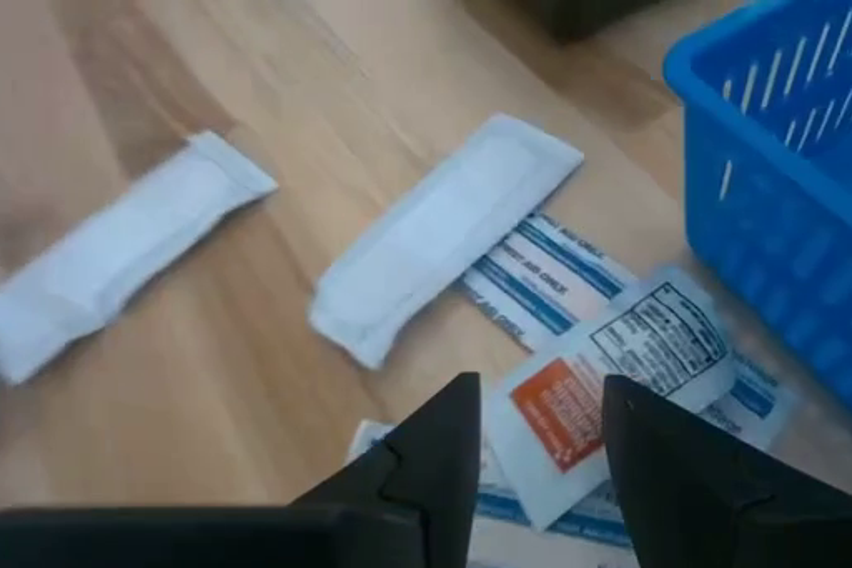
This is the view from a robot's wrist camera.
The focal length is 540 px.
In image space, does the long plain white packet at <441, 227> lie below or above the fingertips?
above

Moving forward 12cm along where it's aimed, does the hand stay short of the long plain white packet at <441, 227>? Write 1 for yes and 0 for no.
0

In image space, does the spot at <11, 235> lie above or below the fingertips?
above

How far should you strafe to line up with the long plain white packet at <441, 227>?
left 2.6cm

